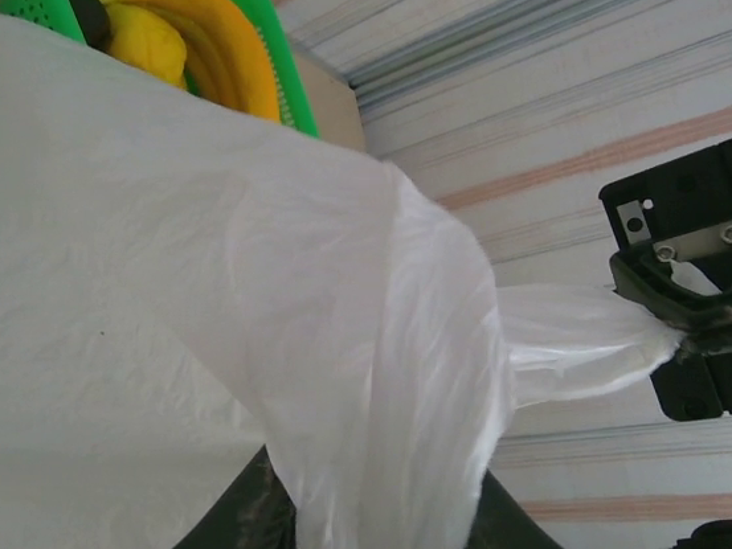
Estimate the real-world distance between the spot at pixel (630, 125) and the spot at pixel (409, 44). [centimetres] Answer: 37.5 centimetres
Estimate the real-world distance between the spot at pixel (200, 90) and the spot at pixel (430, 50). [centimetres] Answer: 50.9 centimetres
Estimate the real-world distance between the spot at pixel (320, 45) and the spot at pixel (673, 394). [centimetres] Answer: 76.3 centimetres
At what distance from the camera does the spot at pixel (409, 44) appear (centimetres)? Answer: 86.9 centimetres
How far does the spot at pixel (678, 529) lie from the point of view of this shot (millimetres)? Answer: 753 millimetres
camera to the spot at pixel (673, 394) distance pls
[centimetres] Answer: 20.6 centimetres
